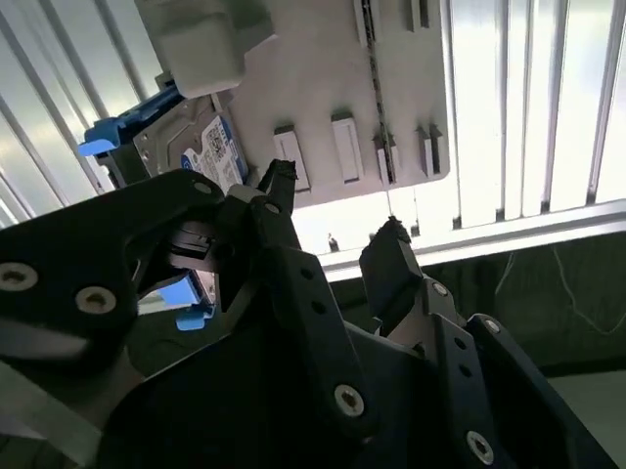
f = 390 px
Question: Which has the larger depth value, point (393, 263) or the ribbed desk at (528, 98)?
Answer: ribbed desk at (528, 98)

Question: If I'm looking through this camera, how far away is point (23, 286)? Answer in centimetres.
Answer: 5.8

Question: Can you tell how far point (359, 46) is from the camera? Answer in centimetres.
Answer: 28.1

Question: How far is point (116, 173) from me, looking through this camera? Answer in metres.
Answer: 0.180

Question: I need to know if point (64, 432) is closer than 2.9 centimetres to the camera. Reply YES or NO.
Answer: NO

